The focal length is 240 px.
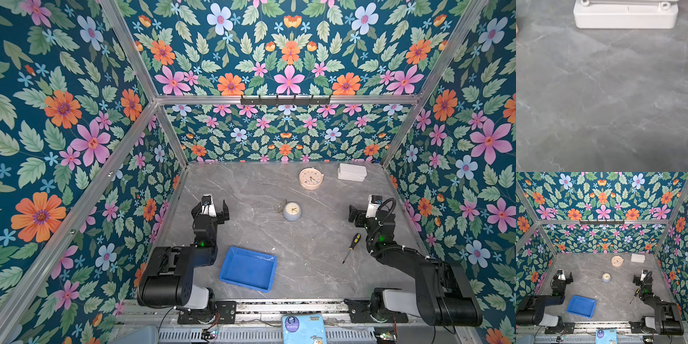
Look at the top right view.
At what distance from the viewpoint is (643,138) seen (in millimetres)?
232

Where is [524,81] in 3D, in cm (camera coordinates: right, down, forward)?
(-9.1, -0.6, 28.4)

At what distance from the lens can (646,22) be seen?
31.2 cm

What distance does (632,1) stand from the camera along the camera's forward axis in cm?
29.3

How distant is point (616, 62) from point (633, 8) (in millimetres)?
69

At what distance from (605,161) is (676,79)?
0.118 m

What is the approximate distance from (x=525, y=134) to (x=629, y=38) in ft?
0.565

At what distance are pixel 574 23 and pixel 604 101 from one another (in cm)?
14.0

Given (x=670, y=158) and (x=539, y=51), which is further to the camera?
(x=539, y=51)

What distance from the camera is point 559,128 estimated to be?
243 mm

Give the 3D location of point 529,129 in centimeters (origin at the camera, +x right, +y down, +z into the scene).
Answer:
(-7.2, 4.1, 24.5)

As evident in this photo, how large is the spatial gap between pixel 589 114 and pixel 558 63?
3.28 inches

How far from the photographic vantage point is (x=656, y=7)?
30.0cm

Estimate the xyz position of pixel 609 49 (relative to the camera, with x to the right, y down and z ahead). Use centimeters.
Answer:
(1.0, -4.5, 30.7)

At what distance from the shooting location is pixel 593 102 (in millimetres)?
259

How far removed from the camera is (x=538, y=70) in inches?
11.52

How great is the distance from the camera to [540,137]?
0.783 feet

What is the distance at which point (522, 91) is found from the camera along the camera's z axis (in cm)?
27.4

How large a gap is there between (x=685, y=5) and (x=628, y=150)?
0.774 ft
